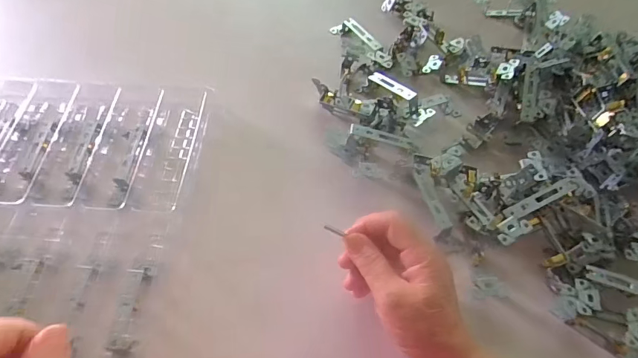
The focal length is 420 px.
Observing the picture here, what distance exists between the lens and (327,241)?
408 mm

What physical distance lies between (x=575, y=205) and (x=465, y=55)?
0.738 ft

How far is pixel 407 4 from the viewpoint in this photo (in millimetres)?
565

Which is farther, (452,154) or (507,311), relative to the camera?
(452,154)

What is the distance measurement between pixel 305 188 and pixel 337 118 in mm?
100

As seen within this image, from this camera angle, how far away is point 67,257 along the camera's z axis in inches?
16.71

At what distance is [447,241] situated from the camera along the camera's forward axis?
0.417 m

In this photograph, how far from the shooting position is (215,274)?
404mm

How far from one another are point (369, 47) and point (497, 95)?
6.63 inches

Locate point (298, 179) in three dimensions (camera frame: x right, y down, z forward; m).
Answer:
(-0.023, 0.000, 0.465)

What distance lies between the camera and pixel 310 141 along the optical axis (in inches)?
19.40

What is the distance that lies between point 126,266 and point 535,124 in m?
0.449

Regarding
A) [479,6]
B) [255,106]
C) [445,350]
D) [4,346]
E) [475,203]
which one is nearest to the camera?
[4,346]

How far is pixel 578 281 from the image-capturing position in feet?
1.217

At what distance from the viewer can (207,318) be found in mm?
385

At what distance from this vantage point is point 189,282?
1.308 feet

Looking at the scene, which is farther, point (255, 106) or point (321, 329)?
point (255, 106)

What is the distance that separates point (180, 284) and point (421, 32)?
16.29 inches

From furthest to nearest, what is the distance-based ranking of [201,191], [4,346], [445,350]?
[201,191] → [445,350] → [4,346]

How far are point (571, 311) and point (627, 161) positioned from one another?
6.57 inches

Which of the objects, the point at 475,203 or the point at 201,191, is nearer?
the point at 475,203

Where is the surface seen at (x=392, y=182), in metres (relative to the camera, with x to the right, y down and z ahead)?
(0.078, 0.004, 0.438)

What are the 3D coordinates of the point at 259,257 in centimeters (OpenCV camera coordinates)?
(-5.9, 7.8, 41.2)
